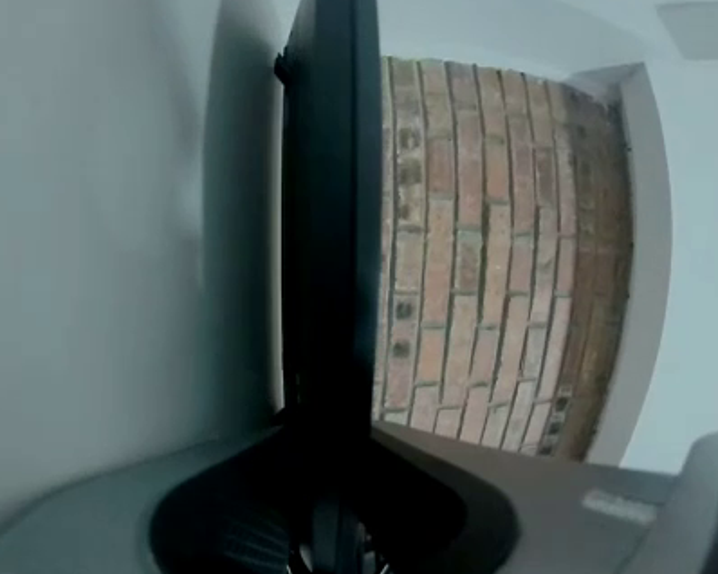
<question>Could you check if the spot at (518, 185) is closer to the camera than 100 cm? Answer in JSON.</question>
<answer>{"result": true}</answer>
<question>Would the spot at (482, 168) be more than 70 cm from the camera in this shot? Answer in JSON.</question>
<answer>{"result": false}</answer>
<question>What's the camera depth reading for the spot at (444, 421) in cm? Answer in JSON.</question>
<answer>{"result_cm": 57.1}</answer>
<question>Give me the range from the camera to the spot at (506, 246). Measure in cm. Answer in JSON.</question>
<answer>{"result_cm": 53.5}</answer>
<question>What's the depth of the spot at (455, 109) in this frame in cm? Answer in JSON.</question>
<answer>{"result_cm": 49.9}</answer>
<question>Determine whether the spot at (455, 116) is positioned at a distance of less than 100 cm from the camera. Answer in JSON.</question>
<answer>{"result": true}</answer>
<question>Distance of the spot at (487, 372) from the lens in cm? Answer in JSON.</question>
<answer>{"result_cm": 56.3}</answer>
